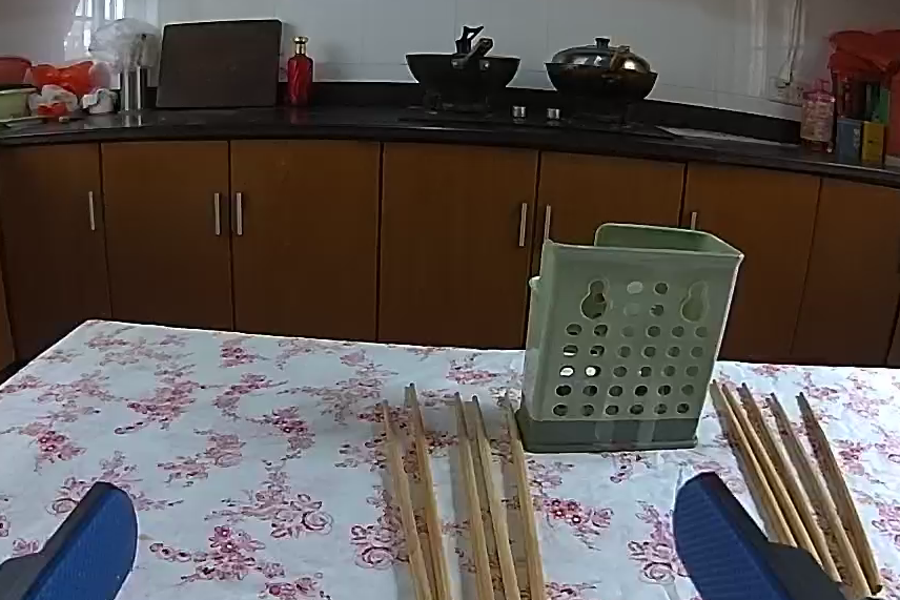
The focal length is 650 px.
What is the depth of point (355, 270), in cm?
157.9
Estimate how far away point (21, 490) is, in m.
0.318
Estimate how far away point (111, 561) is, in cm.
9.8
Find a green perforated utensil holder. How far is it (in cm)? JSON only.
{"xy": [627, 314], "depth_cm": 37.8}
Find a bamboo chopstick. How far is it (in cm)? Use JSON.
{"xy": [481, 438], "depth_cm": 41.5}
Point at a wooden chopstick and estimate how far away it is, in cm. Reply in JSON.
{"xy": [416, 423], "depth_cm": 43.1}
